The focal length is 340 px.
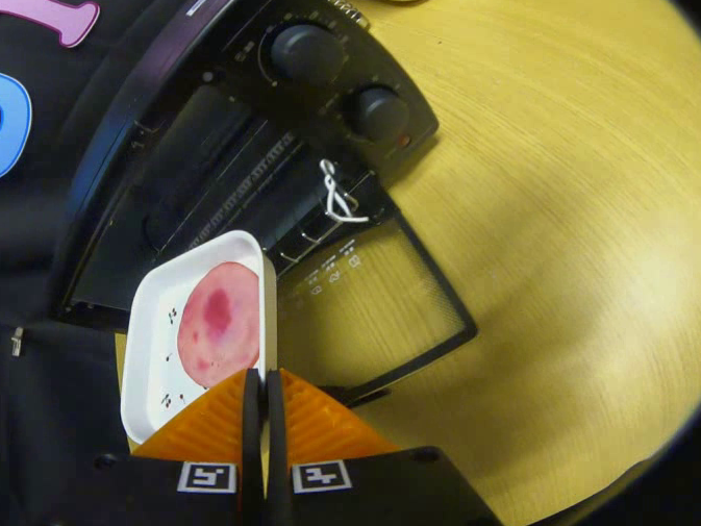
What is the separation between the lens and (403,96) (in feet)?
0.635

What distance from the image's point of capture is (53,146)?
18.97 inches

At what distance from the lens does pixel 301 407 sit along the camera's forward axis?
0.113 metres

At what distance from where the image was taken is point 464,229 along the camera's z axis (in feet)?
0.785

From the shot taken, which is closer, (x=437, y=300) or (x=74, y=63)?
(x=437, y=300)

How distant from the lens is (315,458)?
8.2cm

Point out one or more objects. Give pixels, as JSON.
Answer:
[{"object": "white cord", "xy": [335, 197]}, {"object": "white tray", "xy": [167, 331]}]

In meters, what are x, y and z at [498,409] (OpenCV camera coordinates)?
(0.104, 0.111, 0.192)

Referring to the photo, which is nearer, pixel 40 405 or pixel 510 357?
pixel 510 357

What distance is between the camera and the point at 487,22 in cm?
23.3

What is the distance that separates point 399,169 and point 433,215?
0.059 m

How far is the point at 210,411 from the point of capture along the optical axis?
0.104 metres

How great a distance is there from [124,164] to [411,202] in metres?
0.209

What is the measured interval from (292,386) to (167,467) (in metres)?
0.071

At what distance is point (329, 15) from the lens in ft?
0.410

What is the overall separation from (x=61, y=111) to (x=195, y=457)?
2.523 feet

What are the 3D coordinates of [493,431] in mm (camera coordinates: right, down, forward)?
(103, 128, 187)

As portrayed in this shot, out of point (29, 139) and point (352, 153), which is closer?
point (352, 153)
